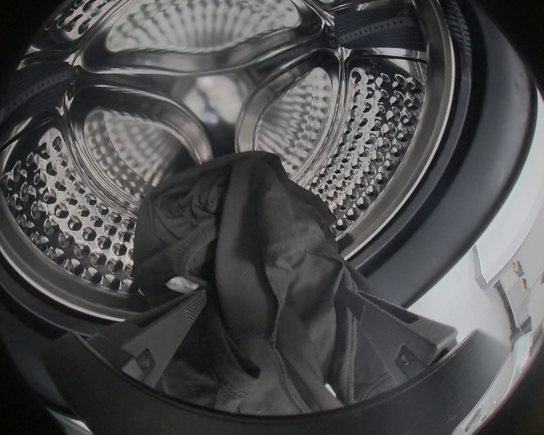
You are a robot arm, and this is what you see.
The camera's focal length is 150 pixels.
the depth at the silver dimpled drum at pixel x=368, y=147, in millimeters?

225

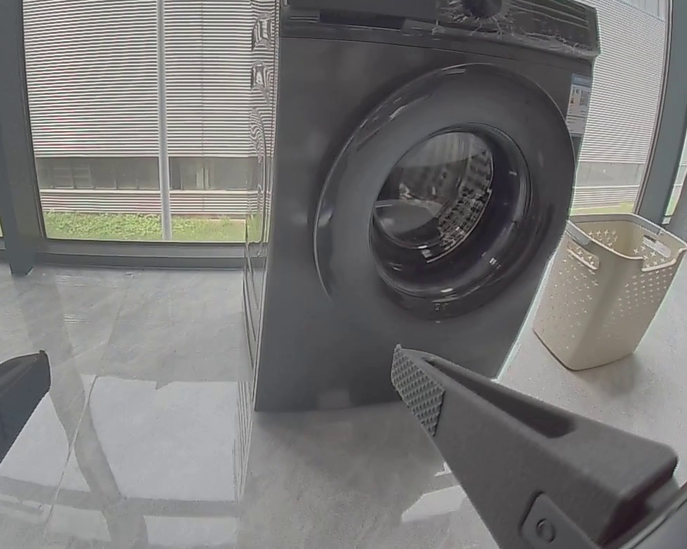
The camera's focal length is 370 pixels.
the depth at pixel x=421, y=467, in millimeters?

735

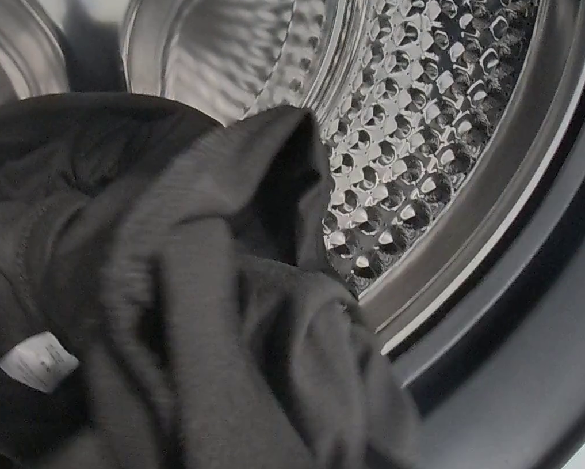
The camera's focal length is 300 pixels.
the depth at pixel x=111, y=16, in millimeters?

131

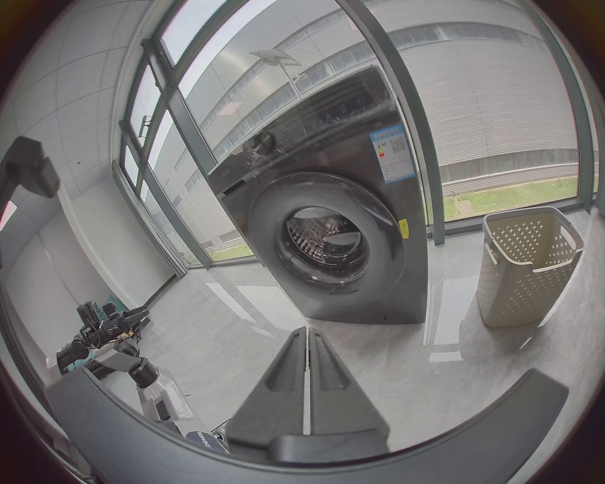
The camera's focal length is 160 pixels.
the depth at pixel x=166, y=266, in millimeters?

2777

